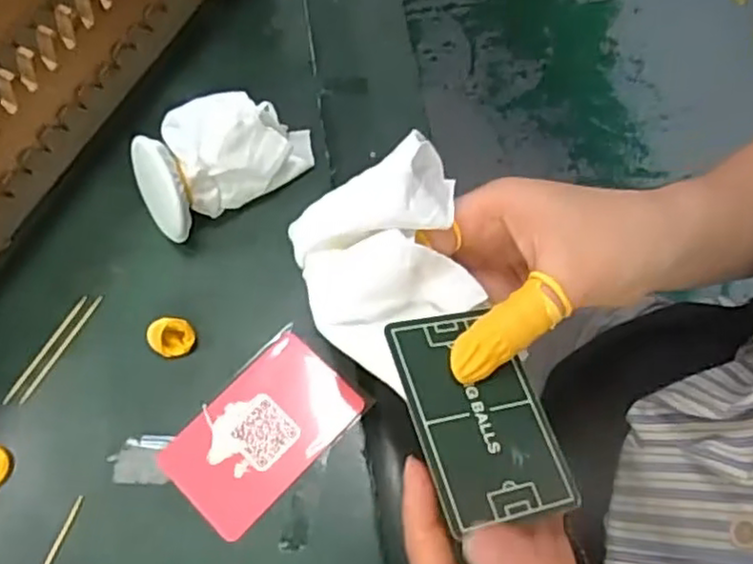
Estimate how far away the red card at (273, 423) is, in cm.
31.7
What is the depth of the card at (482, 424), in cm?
26.1
